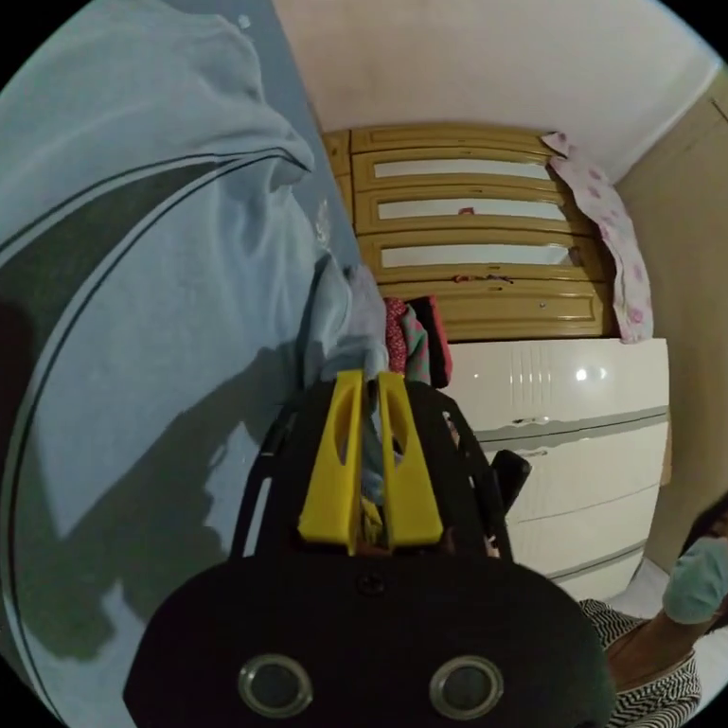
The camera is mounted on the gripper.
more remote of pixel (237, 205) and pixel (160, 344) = pixel (237, 205)
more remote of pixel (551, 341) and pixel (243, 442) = pixel (551, 341)
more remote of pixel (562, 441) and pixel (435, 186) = pixel (435, 186)
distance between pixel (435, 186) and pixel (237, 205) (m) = 1.7
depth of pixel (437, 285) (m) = 1.4
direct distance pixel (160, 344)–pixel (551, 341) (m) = 1.6
